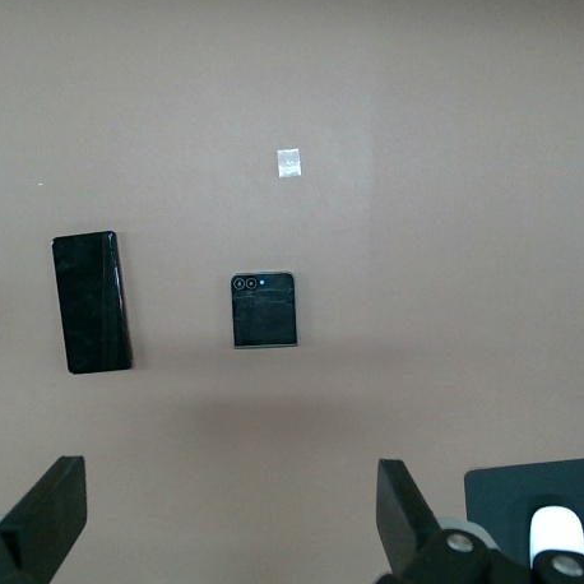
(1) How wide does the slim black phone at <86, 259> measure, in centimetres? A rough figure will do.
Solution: 7
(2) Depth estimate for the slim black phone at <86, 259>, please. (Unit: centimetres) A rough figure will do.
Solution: 55
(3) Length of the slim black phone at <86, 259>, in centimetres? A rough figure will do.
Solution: 16
